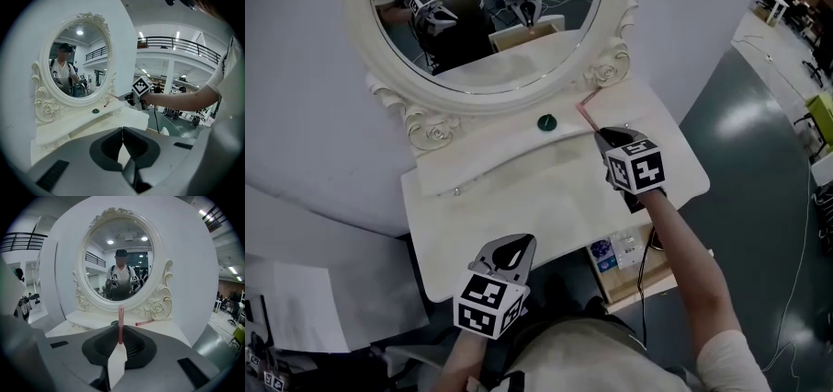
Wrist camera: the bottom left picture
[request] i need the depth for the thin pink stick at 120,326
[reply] 108mm
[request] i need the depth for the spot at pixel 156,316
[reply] 281mm
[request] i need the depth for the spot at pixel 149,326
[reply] 265mm
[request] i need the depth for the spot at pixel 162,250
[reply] 188mm
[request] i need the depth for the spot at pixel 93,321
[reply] 323mm
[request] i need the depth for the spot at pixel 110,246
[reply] 3622mm
